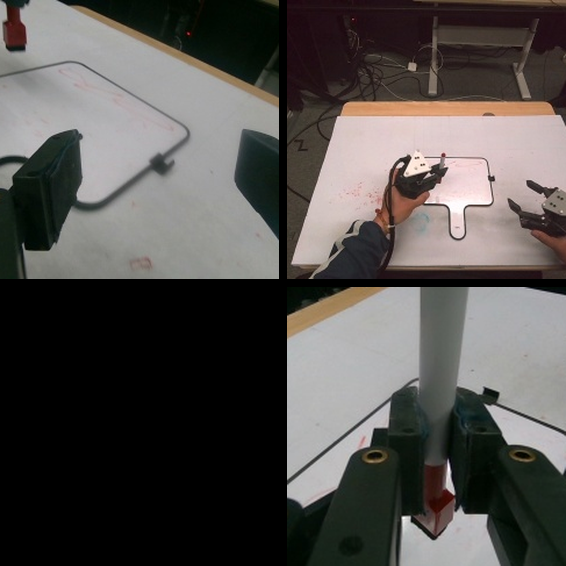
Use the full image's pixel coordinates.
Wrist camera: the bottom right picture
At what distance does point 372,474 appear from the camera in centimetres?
6.8

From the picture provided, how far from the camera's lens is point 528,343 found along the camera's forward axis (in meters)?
0.356

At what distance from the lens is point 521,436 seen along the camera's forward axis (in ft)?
0.789

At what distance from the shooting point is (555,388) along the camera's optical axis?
29.2cm

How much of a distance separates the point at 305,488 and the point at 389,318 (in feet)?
0.920

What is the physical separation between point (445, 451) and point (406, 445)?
24mm

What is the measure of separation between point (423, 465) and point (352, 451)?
6.27 inches

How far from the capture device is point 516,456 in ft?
0.256

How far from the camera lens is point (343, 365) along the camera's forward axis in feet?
1.063

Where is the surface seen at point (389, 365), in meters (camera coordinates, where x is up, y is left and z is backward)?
(0.067, 0.040, -0.324)

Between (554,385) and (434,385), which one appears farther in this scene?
(554,385)

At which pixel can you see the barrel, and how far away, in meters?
(437, 370), 0.086 meters

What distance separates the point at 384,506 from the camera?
2.29 inches

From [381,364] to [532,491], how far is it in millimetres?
284

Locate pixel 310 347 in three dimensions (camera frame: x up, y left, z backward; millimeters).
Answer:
(95, 139, -351)

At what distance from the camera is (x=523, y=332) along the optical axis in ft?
1.233

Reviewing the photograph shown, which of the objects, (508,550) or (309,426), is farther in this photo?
(309,426)
